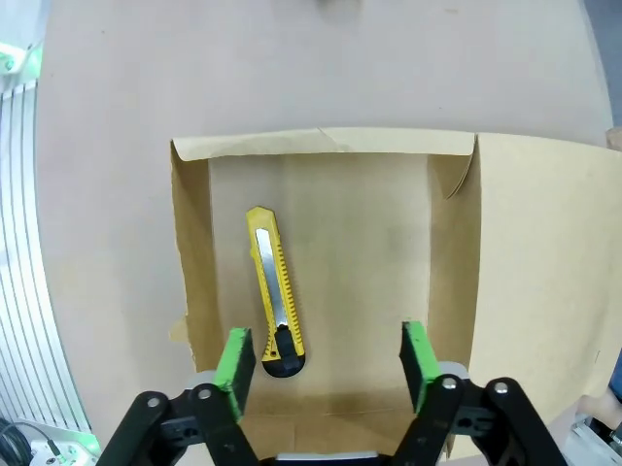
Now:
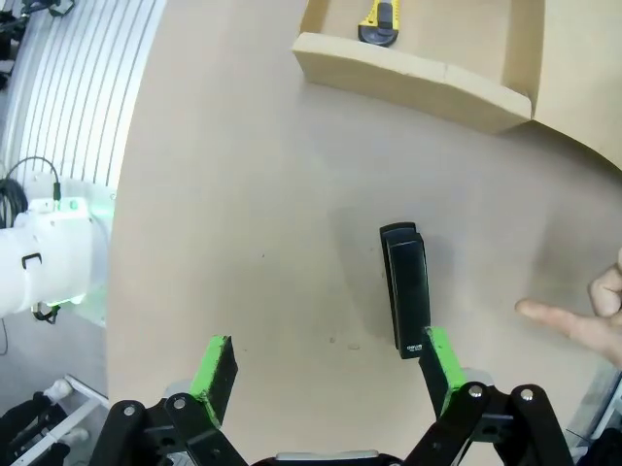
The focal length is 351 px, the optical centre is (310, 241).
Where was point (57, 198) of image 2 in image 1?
[57, 453]
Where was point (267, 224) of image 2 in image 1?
out of view
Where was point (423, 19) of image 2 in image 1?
[329, 320]
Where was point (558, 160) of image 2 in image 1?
hidden
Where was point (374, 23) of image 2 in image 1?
[278, 353]
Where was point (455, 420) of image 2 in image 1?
on the gripper
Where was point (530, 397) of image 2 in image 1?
on the gripper
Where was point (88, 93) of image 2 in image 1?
[30, 352]
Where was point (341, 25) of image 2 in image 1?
hidden
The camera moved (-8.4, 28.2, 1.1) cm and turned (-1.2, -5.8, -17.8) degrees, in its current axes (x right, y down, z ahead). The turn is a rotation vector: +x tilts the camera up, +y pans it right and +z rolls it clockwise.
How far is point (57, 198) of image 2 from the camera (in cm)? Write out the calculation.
Match in image 1: (57, 453)
Lens distortion: too large to triangulate
Depth by eye: about 45.2 cm
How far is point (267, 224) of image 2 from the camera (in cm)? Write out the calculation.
Match in image 1: out of view, so can't triangulate
Depth by eye: about 32.7 cm
